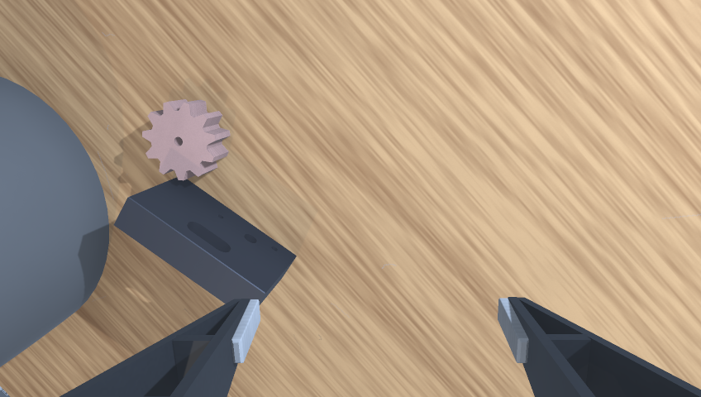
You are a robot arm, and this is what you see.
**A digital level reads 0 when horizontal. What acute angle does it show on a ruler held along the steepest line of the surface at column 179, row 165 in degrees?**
0

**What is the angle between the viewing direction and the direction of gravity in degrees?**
19

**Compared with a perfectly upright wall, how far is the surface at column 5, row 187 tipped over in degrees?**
1

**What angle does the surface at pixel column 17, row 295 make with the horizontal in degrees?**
90

